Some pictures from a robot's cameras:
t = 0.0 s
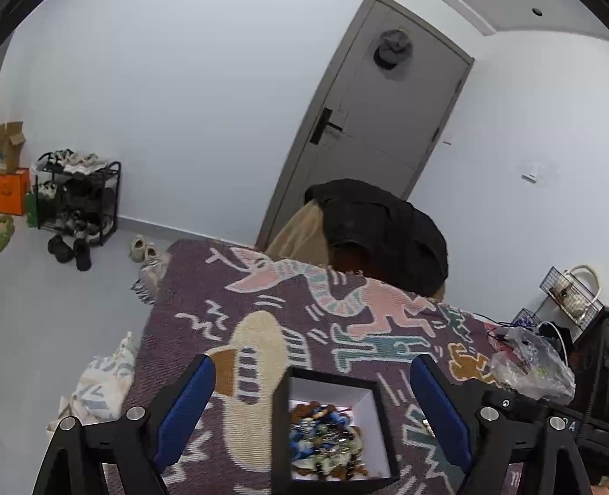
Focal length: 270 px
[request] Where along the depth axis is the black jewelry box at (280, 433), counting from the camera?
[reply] About 19.1 cm
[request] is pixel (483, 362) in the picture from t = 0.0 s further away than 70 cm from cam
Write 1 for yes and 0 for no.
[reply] 0
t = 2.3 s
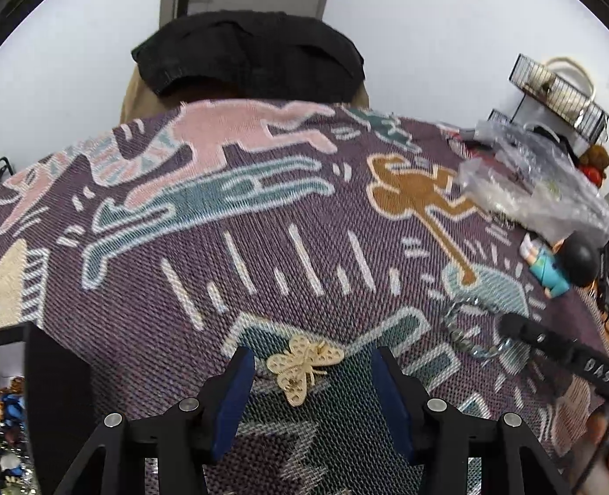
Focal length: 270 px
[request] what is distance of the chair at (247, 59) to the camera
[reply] About 42.2 cm
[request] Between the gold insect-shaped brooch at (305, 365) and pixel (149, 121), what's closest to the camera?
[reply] The gold insect-shaped brooch at (305, 365)
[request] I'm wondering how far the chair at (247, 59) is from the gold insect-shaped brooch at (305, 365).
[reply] About 52.5 cm
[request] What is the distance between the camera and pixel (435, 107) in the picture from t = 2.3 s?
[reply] About 81.2 cm
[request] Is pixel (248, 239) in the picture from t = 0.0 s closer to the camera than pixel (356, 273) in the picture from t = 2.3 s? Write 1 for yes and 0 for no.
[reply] 0
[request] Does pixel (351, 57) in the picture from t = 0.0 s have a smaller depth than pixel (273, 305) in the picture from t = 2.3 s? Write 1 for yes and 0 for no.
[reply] 0
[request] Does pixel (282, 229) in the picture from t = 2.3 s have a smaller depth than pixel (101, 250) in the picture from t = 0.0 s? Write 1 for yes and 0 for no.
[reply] 1
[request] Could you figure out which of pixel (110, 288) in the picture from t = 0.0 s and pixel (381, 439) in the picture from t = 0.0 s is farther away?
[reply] Pixel (110, 288) in the picture from t = 0.0 s
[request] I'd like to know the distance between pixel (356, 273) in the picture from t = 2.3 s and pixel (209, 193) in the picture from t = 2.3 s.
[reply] About 13.7 cm
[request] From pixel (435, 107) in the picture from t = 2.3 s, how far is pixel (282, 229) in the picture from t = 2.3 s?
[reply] About 93.4 cm
